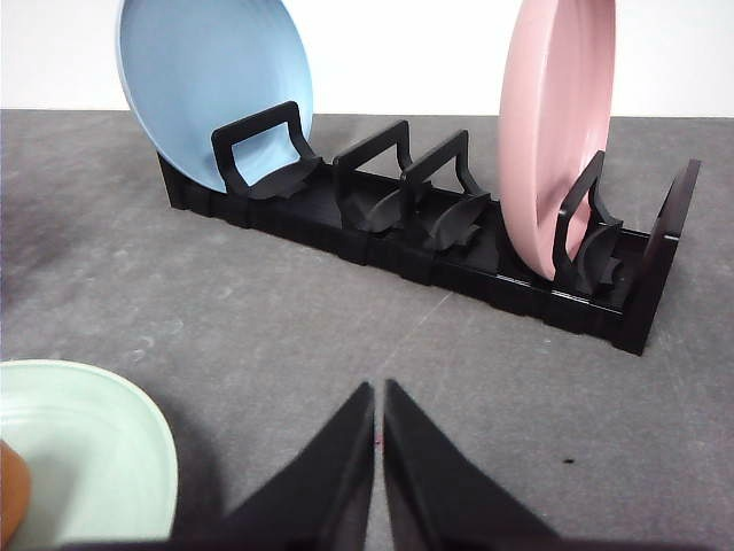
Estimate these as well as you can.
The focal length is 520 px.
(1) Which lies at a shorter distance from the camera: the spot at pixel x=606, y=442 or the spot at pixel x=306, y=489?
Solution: The spot at pixel x=306, y=489.
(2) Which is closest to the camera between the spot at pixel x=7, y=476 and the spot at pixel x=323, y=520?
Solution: The spot at pixel x=323, y=520.
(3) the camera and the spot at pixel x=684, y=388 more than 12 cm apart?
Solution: Yes.
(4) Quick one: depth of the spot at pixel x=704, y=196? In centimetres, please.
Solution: 47.7 cm.
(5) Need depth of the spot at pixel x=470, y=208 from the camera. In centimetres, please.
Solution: 41.4 cm.
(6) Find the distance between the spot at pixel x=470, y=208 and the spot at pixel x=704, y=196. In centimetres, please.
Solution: 23.4 cm.
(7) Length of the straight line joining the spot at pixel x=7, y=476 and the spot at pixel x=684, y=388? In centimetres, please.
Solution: 32.2 cm.
